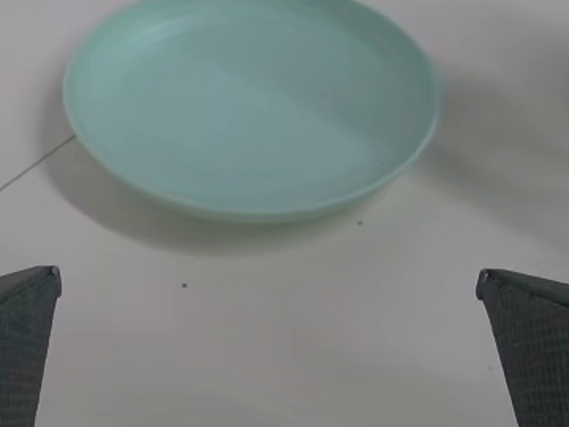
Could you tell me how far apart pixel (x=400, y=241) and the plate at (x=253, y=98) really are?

11.7 cm.

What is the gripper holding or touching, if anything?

Nothing

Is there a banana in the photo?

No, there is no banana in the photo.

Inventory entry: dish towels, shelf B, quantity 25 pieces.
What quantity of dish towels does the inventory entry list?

The entry lists 25 pieces.

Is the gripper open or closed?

The gripper is open.

